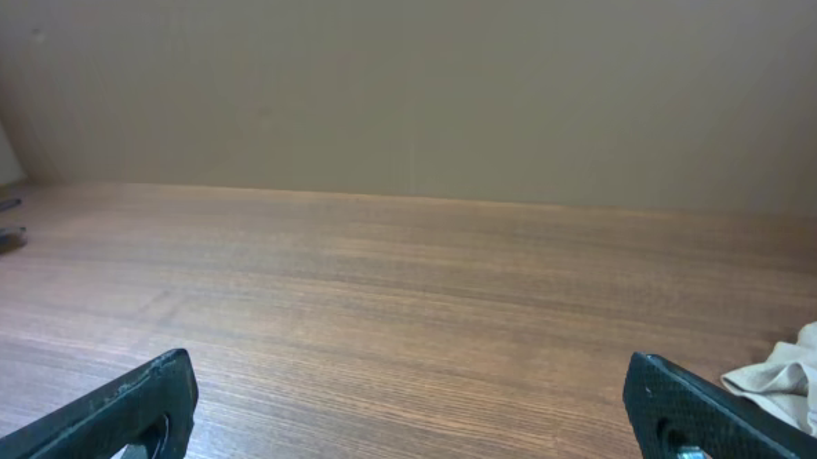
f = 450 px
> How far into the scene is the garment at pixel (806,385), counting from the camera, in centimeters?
28.6 centimeters
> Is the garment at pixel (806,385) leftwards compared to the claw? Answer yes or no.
no
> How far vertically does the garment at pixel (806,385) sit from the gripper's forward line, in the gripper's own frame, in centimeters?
down 15.1 centimeters
